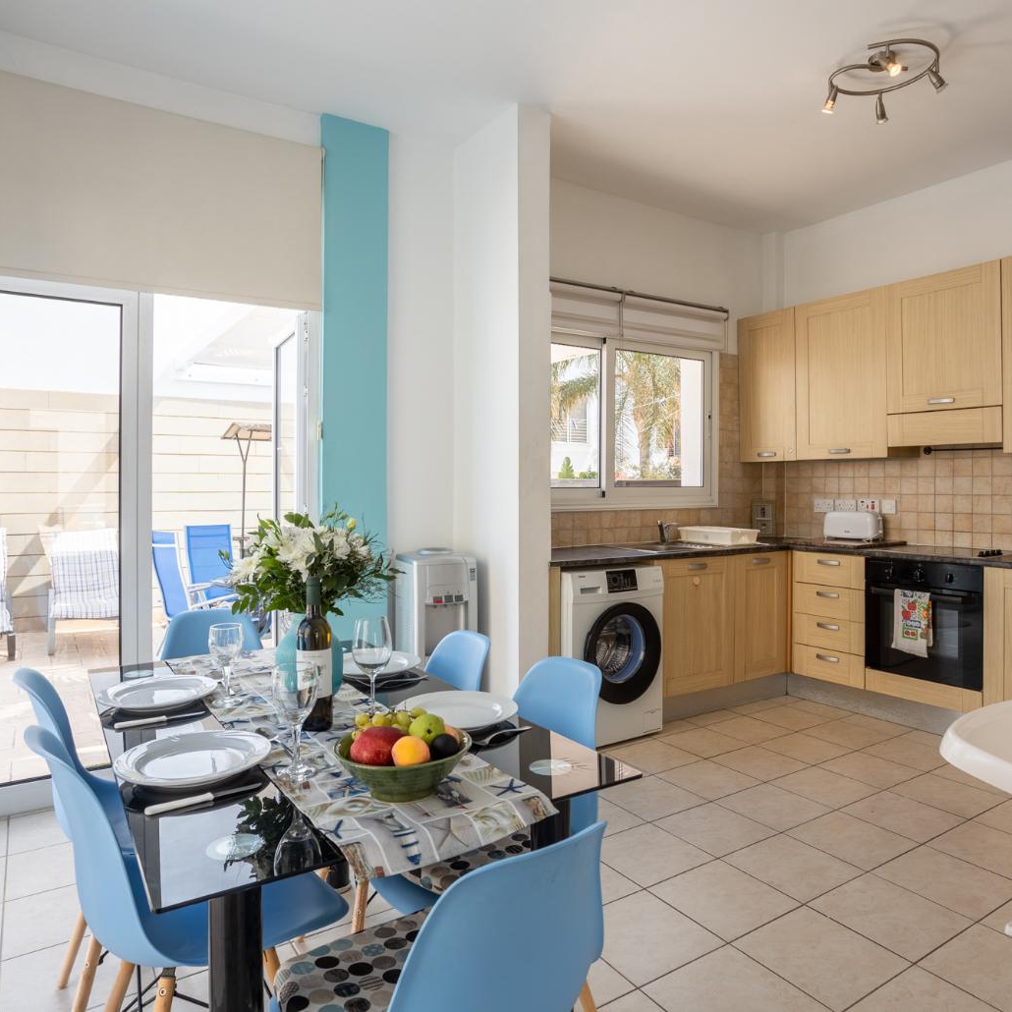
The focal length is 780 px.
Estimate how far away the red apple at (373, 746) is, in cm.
136.2
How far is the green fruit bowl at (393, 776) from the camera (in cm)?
135.0
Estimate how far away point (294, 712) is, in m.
1.619
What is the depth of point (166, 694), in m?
1.995
